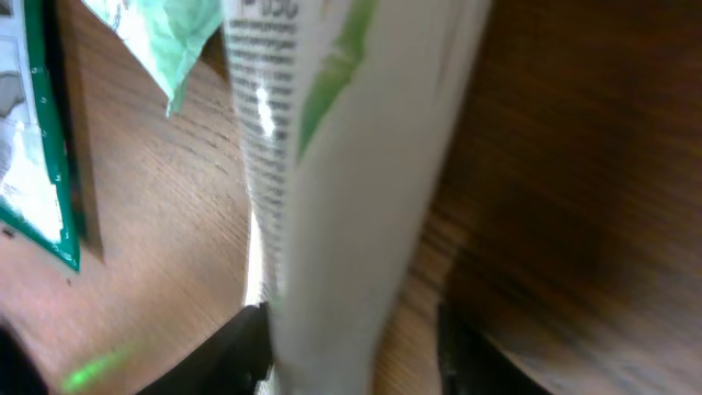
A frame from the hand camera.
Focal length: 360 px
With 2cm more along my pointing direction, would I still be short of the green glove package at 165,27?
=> yes
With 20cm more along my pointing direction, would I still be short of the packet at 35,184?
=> no
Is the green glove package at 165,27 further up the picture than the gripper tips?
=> Yes.
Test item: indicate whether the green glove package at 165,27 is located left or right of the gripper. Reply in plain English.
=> Aligning the TCP with the green glove package at 165,27 requires a shift to the left.
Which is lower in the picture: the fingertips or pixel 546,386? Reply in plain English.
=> Pixel 546,386 is lower in the picture.
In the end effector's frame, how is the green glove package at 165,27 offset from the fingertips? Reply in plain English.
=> Using the gripper's own axes, the move from the fingertips to the green glove package at 165,27 is 5.2cm to the left, 7.3cm up and 3.8cm forward.
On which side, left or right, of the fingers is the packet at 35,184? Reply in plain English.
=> Relative to my fingers, the packet at 35,184 is on my left.
